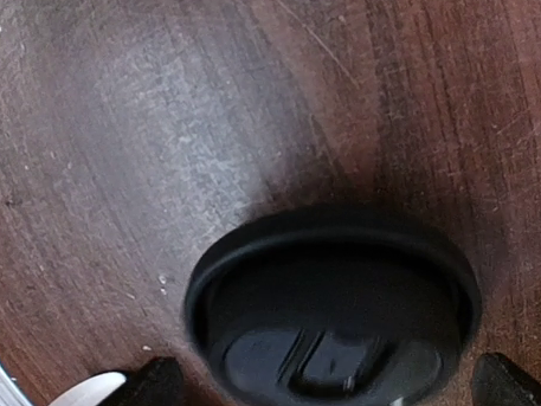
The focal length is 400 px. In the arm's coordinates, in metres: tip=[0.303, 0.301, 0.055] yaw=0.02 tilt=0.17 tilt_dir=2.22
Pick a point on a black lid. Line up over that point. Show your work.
Black lid: at (328, 313)
Where the gripper would land: (330, 371)
Gap right in the picture ≈ -0.001 m
Gap up in the picture ≈ 0.020 m
Picture right, in the arm's axes = (cos(yaw), sin(yaw)) = (cos(0.02), sin(0.02)) = (1.000, 0.020)
Picture up, in the arm's axes = (-sin(yaw), cos(yaw)) = (-0.020, 1.000)
Move = gap right × picture right + gap up × picture up = -0.001 × (1.000, 0.020) + 0.020 × (-0.020, 1.000) = (-0.001, 0.020) m
New position = tip + move = (0.303, 0.301) + (-0.001, 0.020) = (0.302, 0.321) m
Distance to move = √((-0.001)² + 0.020²) = 0.02002 m
Lined up already (within 0.02 m)? 0.02002 ≥ 0.02, so no
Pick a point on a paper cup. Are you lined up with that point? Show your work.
Paper cup: at (85, 395)
Where the gripper would land: (330, 371)
Gap right in the picture ≈ -0.131 m
Gap up in the picture ≈ -0.076 m
Picture right, in the arm's axes = (cos(yaw), sin(yaw)) = (cos(0.02), sin(0.02)) = (1.000, 0.020)
Picture up, in the arm's axes = (-sin(yaw), cos(yaw)) = (-0.020, 1.000)
Move = gap right × picture right + gap up × picture up = -0.131 × (1.000, 0.020) + (-0.076) × (-0.020, 1.000) = (-0.129, -0.079) m
New position = tip + move = (0.303, 0.301) + (-0.129, -0.079) = (0.174, 0.222) m
Distance to move = √((-0.129)² + (-0.079)²) = 0.151 m
Lined up (within 0.02 m)? 0.151 ≥ 0.02, so no
